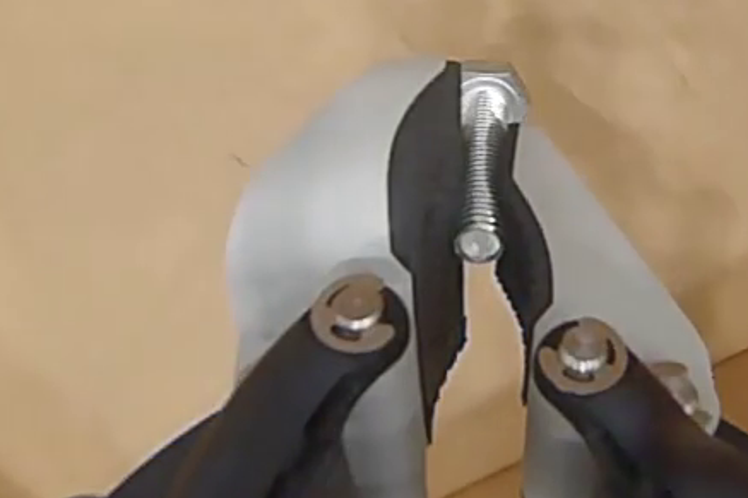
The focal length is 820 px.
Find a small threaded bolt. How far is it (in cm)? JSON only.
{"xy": [483, 163], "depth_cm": 13.4}
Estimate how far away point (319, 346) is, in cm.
8.9
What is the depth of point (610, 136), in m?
0.155
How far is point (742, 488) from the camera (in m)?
0.076
